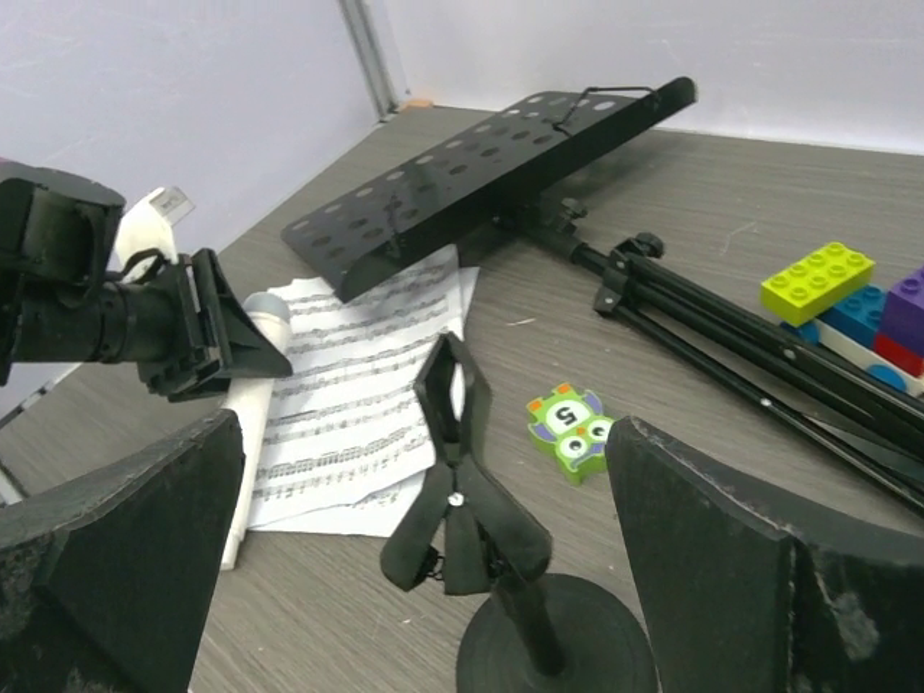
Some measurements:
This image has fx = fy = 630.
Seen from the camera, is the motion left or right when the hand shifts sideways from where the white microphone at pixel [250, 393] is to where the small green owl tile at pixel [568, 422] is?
right

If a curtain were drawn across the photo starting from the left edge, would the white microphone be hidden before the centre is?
yes

